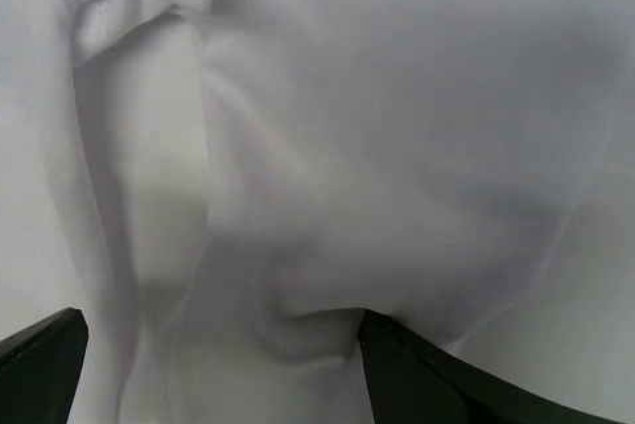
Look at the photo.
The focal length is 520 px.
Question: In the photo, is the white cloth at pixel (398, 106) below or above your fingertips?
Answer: The white cloth at pixel (398, 106) appears above the fingertips in the photo.

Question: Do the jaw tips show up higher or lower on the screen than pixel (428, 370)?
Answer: The jaw tips are higher in the picture.

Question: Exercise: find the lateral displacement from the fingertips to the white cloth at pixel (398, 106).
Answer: About 44 mm to the right, I think.

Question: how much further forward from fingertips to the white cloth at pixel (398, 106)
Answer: I'd say 30 mm.

